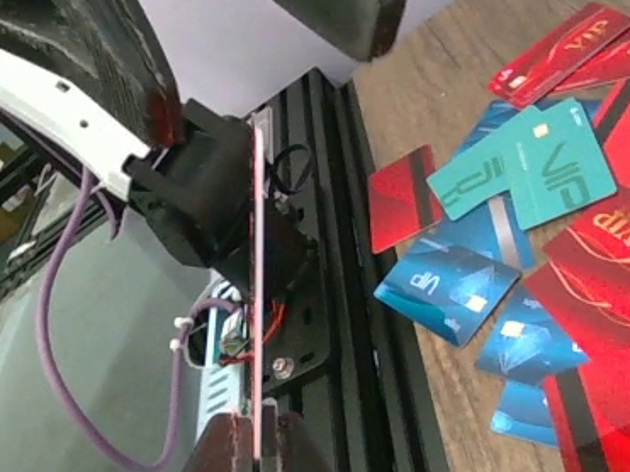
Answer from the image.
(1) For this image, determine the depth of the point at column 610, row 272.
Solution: ~34.1 cm
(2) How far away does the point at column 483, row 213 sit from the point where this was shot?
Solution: ~42.2 cm
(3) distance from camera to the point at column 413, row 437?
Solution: ~35.8 cm
